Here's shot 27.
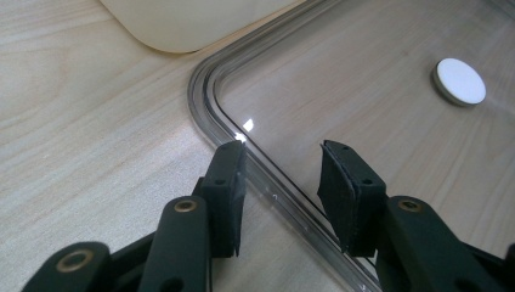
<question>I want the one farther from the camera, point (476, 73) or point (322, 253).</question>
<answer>Point (476, 73).</answer>
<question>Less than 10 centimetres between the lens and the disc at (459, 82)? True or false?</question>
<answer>False.</answer>
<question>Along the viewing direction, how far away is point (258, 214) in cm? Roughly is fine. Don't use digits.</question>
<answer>Eleven centimetres.</answer>
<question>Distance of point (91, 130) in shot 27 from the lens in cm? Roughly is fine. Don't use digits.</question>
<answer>Eleven centimetres.</answer>
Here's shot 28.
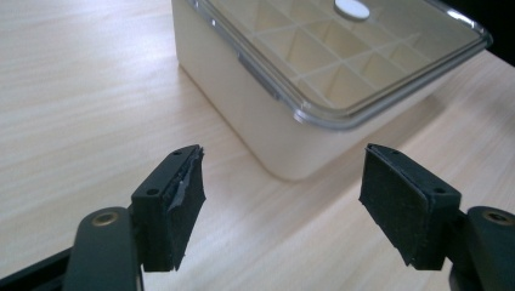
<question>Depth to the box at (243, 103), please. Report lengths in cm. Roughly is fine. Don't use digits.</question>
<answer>Nineteen centimetres.</answer>
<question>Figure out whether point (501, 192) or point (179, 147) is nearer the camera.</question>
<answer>Point (179, 147).</answer>
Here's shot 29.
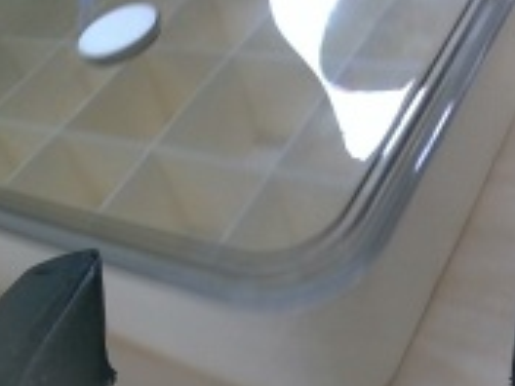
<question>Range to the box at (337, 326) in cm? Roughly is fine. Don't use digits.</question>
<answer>Sixteen centimetres.</answer>
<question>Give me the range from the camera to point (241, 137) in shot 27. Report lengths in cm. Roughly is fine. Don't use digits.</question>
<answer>Twelve centimetres.</answer>
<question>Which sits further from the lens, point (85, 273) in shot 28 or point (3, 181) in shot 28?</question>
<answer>Point (3, 181) in shot 28.</answer>
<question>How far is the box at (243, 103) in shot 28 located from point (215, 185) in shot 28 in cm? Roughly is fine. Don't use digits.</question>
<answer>Six centimetres.</answer>
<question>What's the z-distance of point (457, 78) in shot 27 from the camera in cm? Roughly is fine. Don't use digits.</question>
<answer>Seventeen centimetres.</answer>
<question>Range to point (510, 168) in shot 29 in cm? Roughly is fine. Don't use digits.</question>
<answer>Twenty-six centimetres.</answer>
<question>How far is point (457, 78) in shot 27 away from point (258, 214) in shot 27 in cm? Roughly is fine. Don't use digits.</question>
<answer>Sixteen centimetres.</answer>
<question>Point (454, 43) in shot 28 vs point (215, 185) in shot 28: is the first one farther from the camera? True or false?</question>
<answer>True.</answer>
